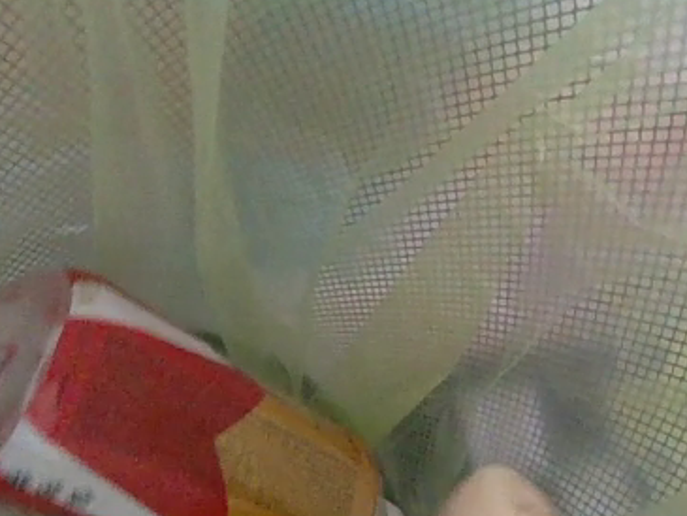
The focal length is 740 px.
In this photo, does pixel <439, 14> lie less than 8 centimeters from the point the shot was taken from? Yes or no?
no
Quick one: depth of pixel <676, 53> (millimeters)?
About 141 millimeters from the camera.
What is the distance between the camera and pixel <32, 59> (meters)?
The camera is 0.163 meters from pixel <32, 59>.
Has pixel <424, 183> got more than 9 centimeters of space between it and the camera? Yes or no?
yes
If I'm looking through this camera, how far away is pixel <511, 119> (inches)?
About 6.8 inches.
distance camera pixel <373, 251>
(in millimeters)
Around 230 millimeters.
